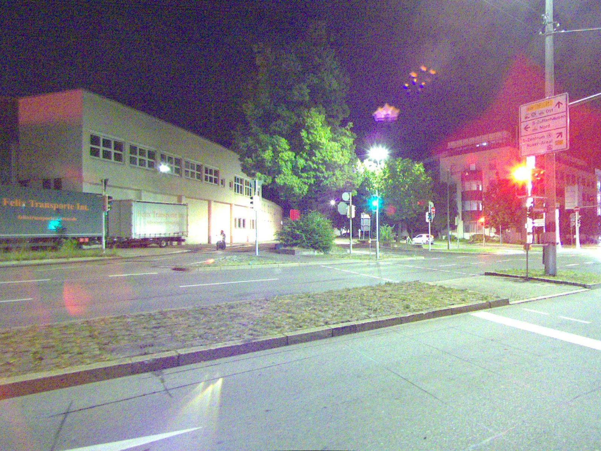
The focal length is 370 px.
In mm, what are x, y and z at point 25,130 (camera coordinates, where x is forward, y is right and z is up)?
(30257, -21692, 7186)

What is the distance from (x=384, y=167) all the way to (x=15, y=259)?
32570 millimetres

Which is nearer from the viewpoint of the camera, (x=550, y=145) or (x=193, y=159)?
(x=550, y=145)

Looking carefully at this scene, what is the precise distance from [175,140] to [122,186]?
322 inches

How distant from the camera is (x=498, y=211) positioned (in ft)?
193

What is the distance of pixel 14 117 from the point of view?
1323 inches

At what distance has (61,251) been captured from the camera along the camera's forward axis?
1869 centimetres

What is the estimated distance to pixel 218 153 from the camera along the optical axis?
151 ft

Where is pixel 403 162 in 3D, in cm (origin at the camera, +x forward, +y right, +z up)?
(3931, 1110, 644)

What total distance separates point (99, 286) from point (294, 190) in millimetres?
14538

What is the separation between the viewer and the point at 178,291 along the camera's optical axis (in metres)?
8.55

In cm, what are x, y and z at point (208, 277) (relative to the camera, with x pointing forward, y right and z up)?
(1099, -269, -146)

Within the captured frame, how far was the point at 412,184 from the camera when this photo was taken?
1508 inches

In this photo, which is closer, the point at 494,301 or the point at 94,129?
the point at 494,301

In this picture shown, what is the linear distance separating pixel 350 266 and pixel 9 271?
11.5 meters

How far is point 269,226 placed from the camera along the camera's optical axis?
69.7 m

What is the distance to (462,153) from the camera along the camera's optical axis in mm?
69306

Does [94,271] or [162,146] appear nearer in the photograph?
[94,271]

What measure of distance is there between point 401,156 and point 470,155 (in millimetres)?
35108

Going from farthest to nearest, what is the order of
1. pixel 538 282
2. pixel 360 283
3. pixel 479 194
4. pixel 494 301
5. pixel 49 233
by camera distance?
1. pixel 479 194
2. pixel 49 233
3. pixel 538 282
4. pixel 360 283
5. pixel 494 301

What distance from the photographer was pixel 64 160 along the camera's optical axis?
28.9m

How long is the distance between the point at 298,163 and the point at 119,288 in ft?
50.1

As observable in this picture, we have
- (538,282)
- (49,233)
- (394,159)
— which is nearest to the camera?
(538,282)
